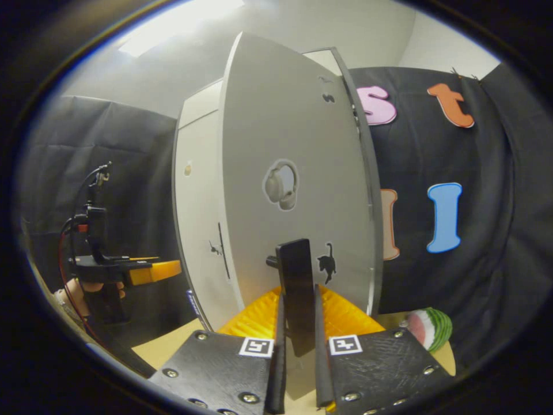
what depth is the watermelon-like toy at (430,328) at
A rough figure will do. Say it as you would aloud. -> thirty-two centimetres
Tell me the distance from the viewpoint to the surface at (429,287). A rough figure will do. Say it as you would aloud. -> fifty-three centimetres
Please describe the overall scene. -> A gripper with yellow fingers and black-and-white markers is positioned at the dark handle of a grey door bearing several stickers. Black curtains hang in the background, with colourful letters on the right, and a second gripper with yellow fingers is visible on the left. A green, white and red object lies near the lower right.
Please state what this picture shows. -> The picture shows a gripper with yellow fingers holding the dark handle of a grey door on a pale cabinet-like object, with black curtains and colourful letters behind it.
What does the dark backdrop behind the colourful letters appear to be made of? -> It appears to be made of black fabric.
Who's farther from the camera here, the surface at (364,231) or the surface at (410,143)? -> the surface at (410,143)
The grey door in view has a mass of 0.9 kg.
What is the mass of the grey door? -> 0.9 kg
